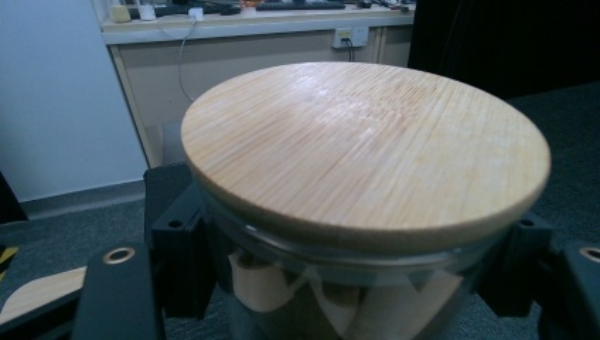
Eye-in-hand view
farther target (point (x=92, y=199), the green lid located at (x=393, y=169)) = no green lid in view
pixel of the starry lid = not in frame
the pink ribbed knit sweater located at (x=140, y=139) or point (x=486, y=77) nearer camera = not in frame
